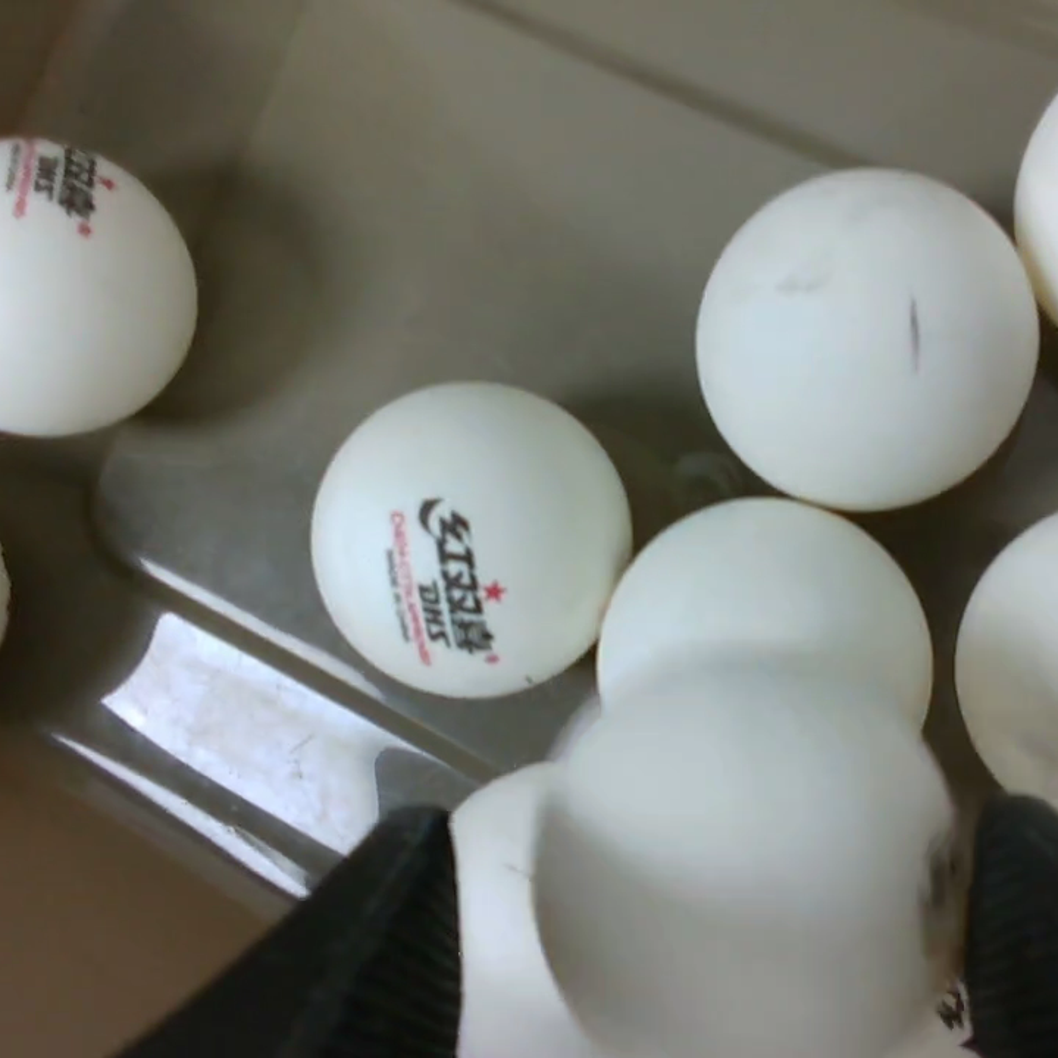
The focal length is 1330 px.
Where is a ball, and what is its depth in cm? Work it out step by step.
Pixel: (866, 343)
Edges: (697, 339), (1038, 339)
Span in pixels = 1038 - 697 = 341 px
True span ≈ 3.6 cm
Depth = focal length * true span / span in pixels = 1330 * 3.6 / 341 = 14.0 cm
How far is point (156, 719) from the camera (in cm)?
19.4
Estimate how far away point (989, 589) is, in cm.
14.5
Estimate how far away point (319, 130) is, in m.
0.190
